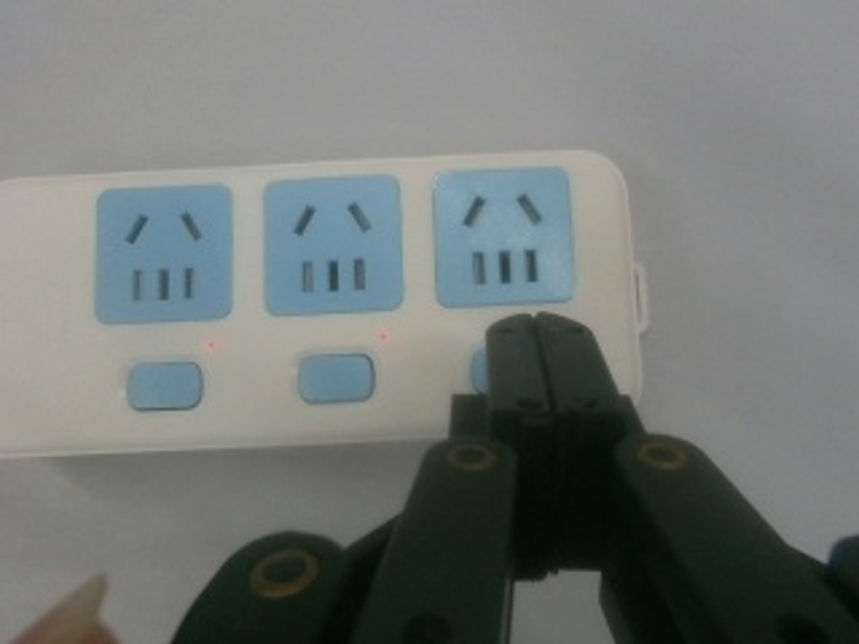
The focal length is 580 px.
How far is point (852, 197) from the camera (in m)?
0.177
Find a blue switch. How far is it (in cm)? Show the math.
Location: (165, 382)
Edge pixels: (127, 386), (202, 386)
Span in the image = 202 - 127 = 75 px
Real span: about 1.8 cm
Distance = focal length * real span / span in the image = 580 * 1.8 / 75 = 13.9 cm
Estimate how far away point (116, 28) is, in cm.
18.0
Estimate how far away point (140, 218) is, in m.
0.144
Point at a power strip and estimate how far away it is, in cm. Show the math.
Location: (229, 307)
Edge pixels: (294, 164), (308, 442)
Span in the image = sqrt((308 - 294)^2 + (442 - 164)^2) = 278 px
Real span: about 6.9 cm
Distance = focal length * real span / span in the image = 580 * 6.9 / 278 = 14.4 cm
